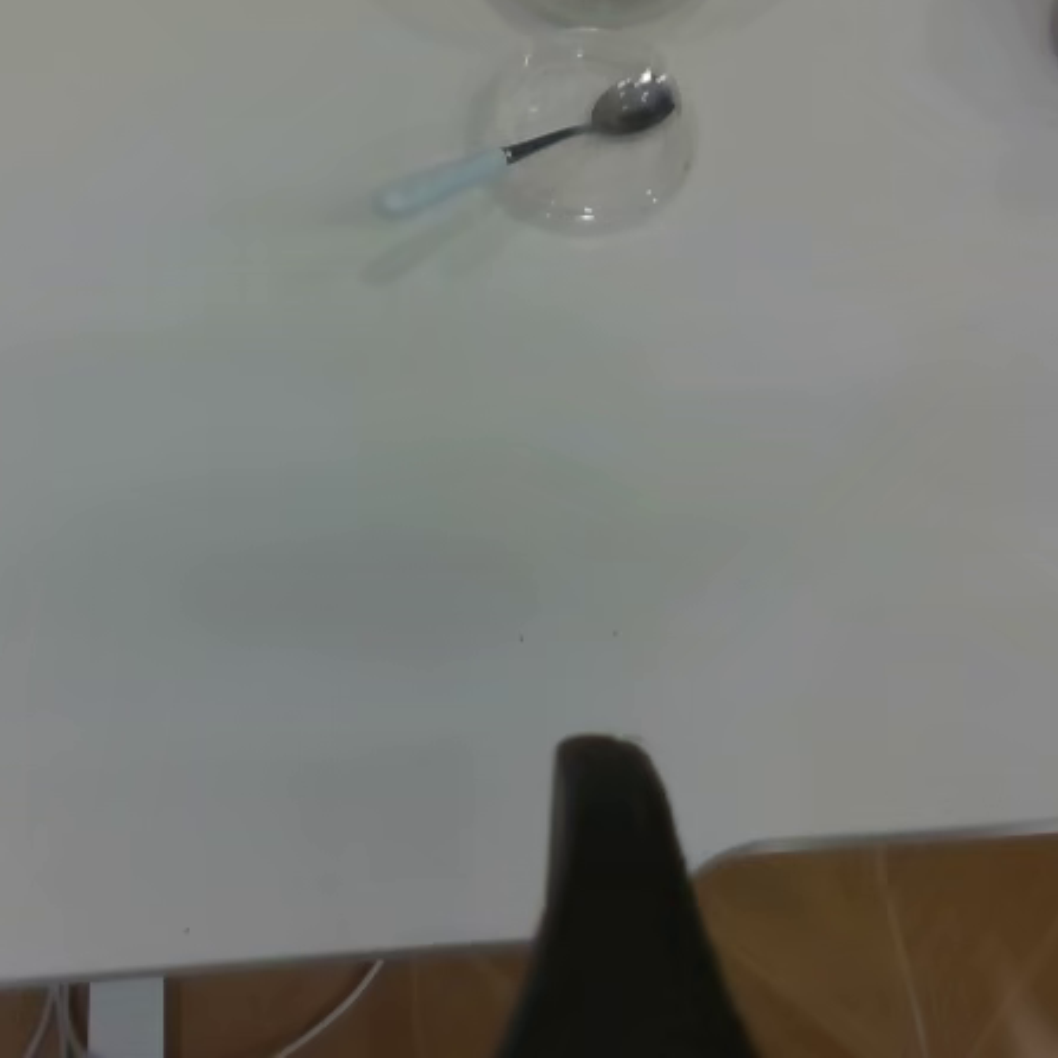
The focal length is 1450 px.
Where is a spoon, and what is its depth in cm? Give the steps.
Location: (644, 98)
Opposite edges: (385, 216), (673, 88)
Apparent size = √((673 - 385)² + (216 - 88)²) = 315 px
Actual size ≈ 12.8 cm
Depth = focal length · actual size / apparent size = 1450 · 12.8 / 315 = 58.9 cm
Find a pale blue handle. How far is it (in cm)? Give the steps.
Location: (417, 192)
Opposite edges: (377, 210), (503, 154)
Apparent size = √((503 - 377)² + (210 - 154)²) = 138 px
Actual size ≈ 5.5 cm
Depth = focal length · actual size / apparent size = 1450 · 5.5 / 138 = 57.8 cm
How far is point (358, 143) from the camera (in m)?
0.582
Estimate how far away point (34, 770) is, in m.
0.475
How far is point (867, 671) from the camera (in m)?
0.486
